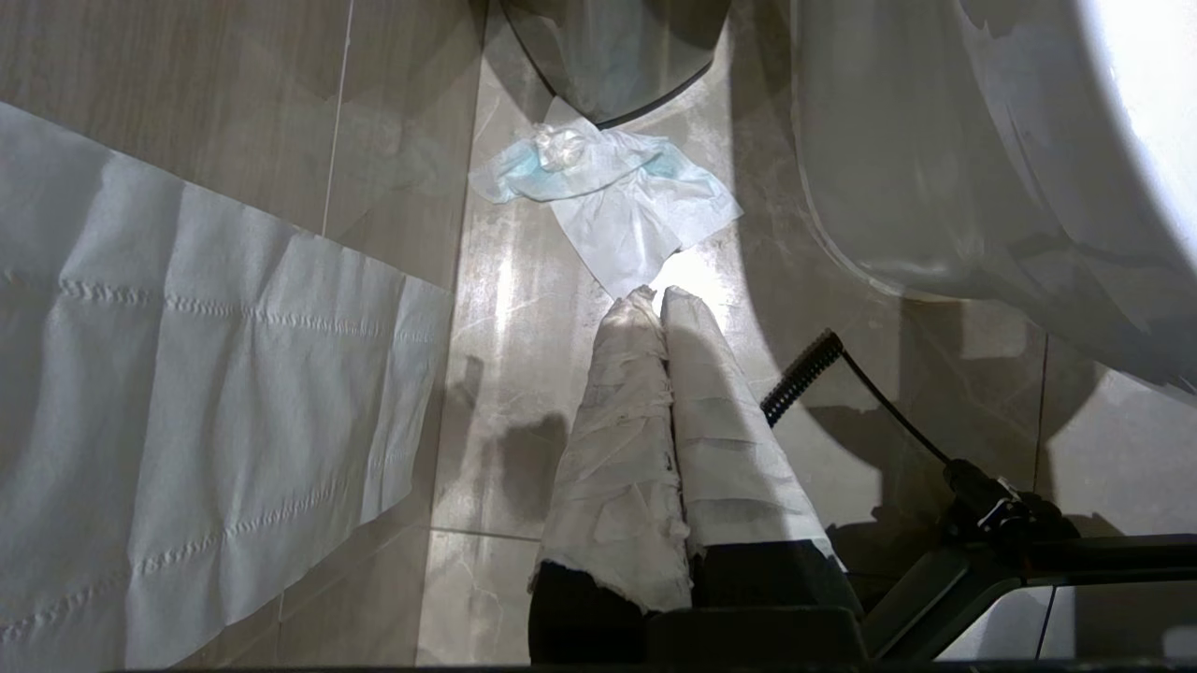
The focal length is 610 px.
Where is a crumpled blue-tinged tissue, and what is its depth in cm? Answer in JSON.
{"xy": [608, 188], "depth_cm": 63.4}
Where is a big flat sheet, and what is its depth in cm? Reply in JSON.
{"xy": [187, 421], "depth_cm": 13.2}
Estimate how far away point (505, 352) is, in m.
0.630
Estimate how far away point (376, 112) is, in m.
0.413
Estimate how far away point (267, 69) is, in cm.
29.2
